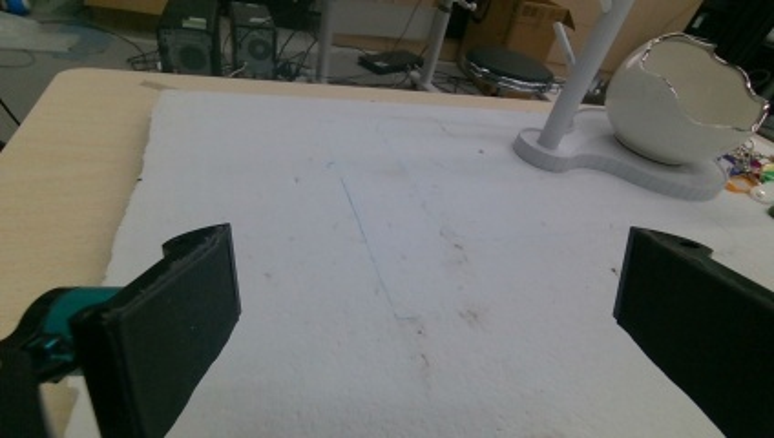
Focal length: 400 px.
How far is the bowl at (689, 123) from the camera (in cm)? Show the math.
True size ≈ 12.5 cm
Edge pixels: (626, 61), (732, 148)
Apparent size = √((732 - 626)² + (148 - 61)²) = 137 px
Distance from the camera = focal length × true size / apparent size = 400 × 12.5 / 137 = 36.5 cm
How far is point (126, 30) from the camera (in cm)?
203.0
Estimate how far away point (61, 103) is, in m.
0.33
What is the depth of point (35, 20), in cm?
188.8
